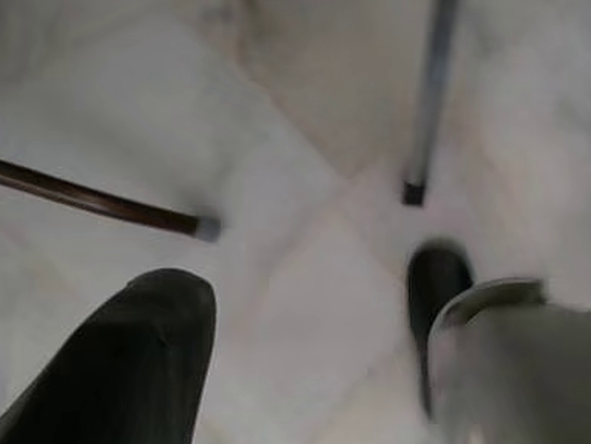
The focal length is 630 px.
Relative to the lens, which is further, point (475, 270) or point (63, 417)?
point (475, 270)

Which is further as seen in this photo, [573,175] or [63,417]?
[573,175]

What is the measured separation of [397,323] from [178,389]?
0.575 meters

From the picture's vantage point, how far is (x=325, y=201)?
64.8 centimetres

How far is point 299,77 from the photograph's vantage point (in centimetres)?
65.2

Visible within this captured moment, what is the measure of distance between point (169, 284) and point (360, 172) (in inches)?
21.96

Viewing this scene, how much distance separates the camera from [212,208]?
26.09 inches

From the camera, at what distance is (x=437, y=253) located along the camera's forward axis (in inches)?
24.66

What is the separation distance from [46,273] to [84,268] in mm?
41

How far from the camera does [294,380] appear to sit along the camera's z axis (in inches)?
25.68

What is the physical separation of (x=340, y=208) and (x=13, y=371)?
1.282 feet

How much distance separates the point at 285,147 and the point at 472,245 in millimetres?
219

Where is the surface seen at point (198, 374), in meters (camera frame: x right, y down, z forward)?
(-0.014, 0.022, 0.093)

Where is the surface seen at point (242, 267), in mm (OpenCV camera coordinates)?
(-53, 48, 659)

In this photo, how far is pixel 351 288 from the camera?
0.644 metres

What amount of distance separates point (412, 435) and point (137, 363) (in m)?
0.618

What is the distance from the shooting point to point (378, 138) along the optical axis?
2.102 feet

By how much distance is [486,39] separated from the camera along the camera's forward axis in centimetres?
62.9

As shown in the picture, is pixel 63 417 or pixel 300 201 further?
pixel 300 201

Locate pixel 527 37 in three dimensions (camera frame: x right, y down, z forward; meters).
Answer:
(0.240, -0.191, 0.625)

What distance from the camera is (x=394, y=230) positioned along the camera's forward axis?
63.9 centimetres
